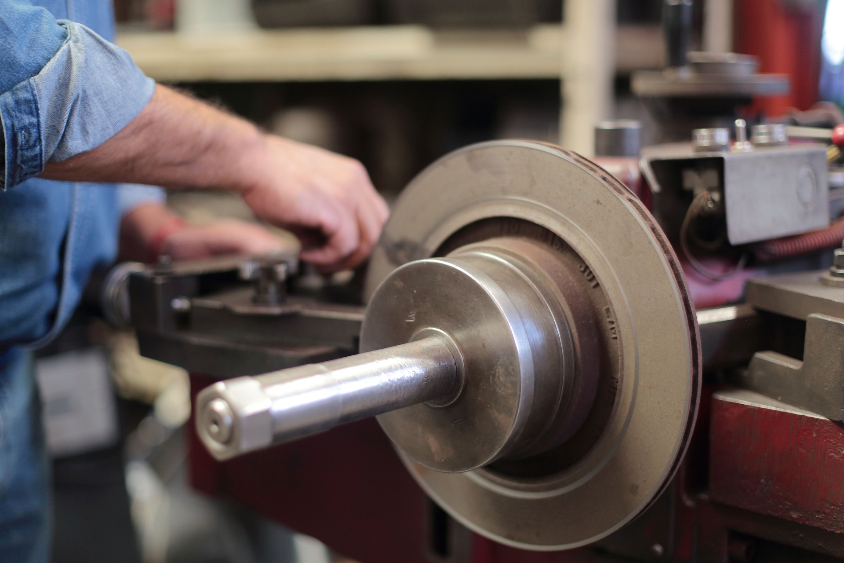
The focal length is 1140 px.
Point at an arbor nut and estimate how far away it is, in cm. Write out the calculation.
Location: (234, 418)
Opposite edges: (212, 452), (258, 382)
Apparent size = sqrt((258 - 212)^2 + (452 - 382)^2) = 84 px
Real size ≈ 4.8 cm
Depth = focal length * real size / apparent size = 1140 * 4.8 / 84 = 65.1 cm
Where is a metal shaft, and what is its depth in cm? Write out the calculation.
Location: (321, 395)
Opposite edges: (199, 428), (455, 362)
Apparent size = sqrt((455 - 199)^2 + (428 - 362)^2) = 264 px
Real size ≈ 15.7 cm
Depth = focal length * real size / apparent size = 1140 * 15.7 / 264 = 67.8 cm
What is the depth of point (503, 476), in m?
0.871
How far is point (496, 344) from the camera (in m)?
0.755
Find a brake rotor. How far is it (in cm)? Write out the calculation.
Location: (616, 350)
Opposite edges: (518, 141), (606, 532)
Apparent size = sqrt((606 - 518)^2 + (532 - 141)^2) = 401 px
Real size ≈ 28.8 cm
Depth = focal length * real size / apparent size = 1140 * 28.8 / 401 = 81.9 cm
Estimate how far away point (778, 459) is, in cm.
80.7
